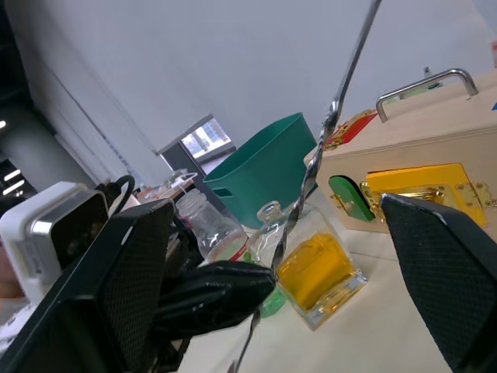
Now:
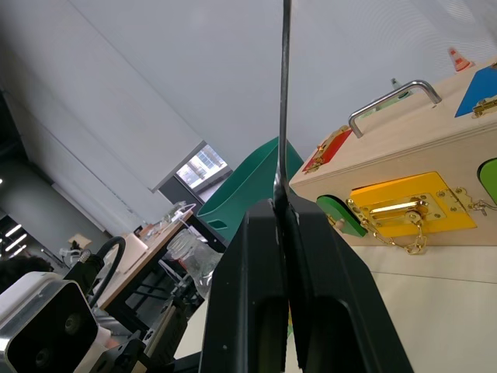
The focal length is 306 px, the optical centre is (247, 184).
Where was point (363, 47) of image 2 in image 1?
[397, 33]
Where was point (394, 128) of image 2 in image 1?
[423, 116]
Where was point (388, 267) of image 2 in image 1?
[391, 254]
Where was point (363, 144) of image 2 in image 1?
[386, 128]
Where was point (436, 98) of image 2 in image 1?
[473, 90]
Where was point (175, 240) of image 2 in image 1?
[183, 199]
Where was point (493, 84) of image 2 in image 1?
out of view
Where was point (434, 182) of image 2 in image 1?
[456, 174]
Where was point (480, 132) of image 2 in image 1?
out of view
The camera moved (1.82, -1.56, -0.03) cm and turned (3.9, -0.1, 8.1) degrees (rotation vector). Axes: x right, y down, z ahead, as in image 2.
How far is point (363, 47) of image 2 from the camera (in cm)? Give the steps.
Same point in image 1: (397, 33)
Lens distortion: small
Corrected for the turn = (397, 33) rotated by (-3.9, 0.1, -8.1) degrees = (372, 39)
Parallax in x = 372 - 363 = 9 px, too small to triangulate
Estimated depth ~ 62.6 cm
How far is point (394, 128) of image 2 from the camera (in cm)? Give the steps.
Same point in image 1: (423, 116)
Lens distortion: small
Corrected for the turn = (423, 116) rotated by (-3.9, 0.1, -8.1) degrees = (411, 114)
Parallax in x = 411 - 394 = 17 px
Pixels from centre = 411 - 247 = 164 px
Depth = (focal length * move right - pixels from centre * move ahead) / parallax = (306 * 1.82 - 164 * (-0.03)) / 17 = (556.92 - (-4.92)) / 17 = 561.84 / 17 = 33.0 cm
